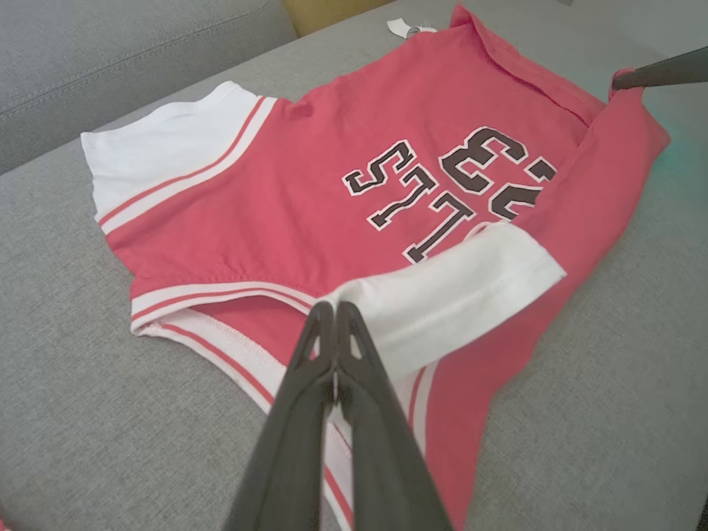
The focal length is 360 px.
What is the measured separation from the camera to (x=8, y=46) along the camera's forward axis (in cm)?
34.0

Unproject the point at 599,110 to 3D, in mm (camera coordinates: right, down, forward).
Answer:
(222, -140, 337)

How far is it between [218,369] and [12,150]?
35.6 cm

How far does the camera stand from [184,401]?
0.166 meters

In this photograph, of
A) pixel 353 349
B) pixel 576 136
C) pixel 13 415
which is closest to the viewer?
pixel 353 349

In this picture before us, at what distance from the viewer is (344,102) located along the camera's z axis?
294mm

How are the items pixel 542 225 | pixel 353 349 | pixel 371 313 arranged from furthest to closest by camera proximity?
1. pixel 542 225
2. pixel 371 313
3. pixel 353 349

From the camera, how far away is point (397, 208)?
236mm

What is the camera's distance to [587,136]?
297 mm

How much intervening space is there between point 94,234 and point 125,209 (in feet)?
0.094

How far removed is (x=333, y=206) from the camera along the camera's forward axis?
23.3cm

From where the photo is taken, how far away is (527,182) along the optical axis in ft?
0.880

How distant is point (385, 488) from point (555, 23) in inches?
23.02

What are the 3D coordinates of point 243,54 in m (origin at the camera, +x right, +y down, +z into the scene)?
(-0.148, -0.285, 0.484)

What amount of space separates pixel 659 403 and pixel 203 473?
261mm

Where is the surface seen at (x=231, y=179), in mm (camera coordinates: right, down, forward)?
(-81, -57, 236)

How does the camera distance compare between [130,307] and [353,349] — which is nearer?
[353,349]

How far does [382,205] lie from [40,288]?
20.6cm

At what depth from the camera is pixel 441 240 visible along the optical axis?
226 millimetres

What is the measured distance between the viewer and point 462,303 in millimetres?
138

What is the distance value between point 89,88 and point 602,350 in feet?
1.700

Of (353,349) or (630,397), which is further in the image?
(630,397)

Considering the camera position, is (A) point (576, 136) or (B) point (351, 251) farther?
(A) point (576, 136)
